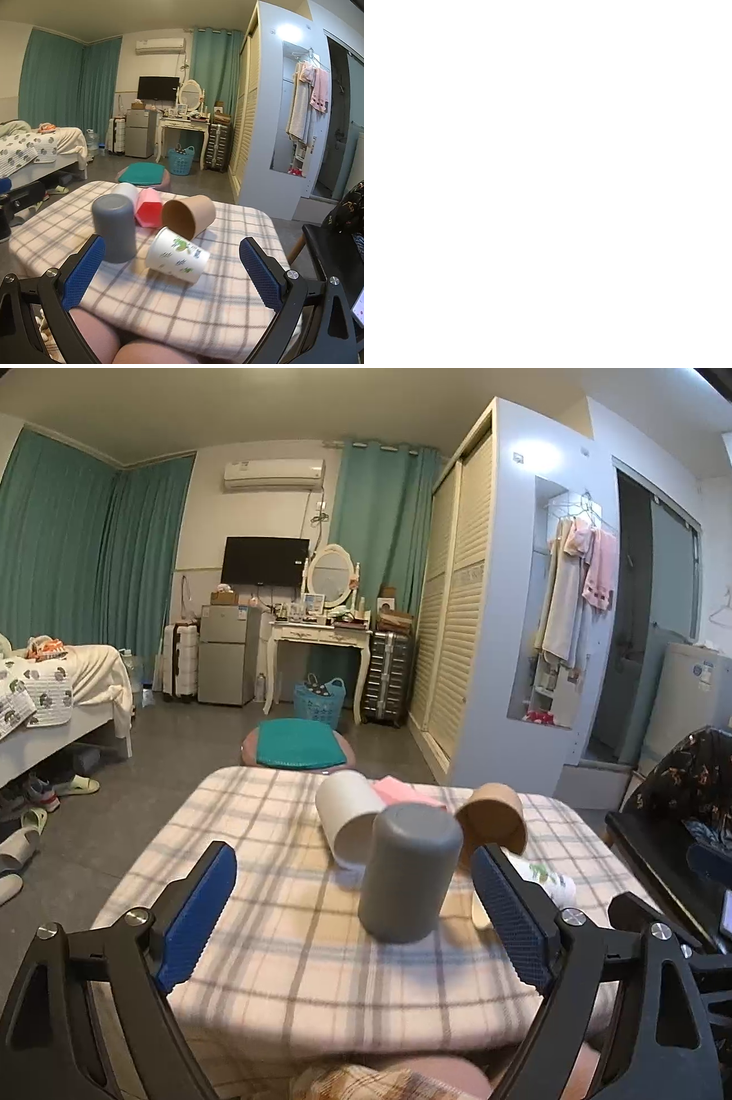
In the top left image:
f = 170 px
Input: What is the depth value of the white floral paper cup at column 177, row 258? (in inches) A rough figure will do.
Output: Approximately 9 in.
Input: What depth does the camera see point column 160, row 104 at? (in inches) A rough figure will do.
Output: Approximately 111 in.
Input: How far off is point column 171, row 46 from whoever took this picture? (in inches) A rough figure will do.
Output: Approximately 91 in.
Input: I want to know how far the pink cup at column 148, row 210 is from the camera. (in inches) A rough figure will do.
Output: Approximately 14 in.
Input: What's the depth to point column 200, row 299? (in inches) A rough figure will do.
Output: Approximately 8 in.
